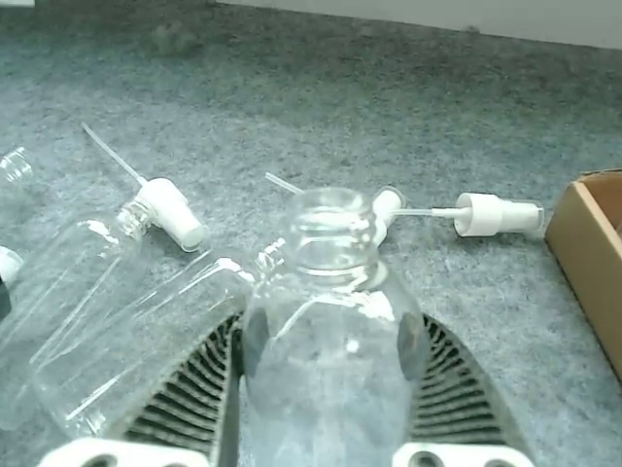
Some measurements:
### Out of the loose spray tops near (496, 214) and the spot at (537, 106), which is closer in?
the loose spray tops near (496, 214)

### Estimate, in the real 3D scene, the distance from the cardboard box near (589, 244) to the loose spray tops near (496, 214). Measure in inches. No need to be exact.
2 inches

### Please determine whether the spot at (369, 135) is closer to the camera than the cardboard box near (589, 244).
nope

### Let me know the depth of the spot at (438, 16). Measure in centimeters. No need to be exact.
38 centimeters

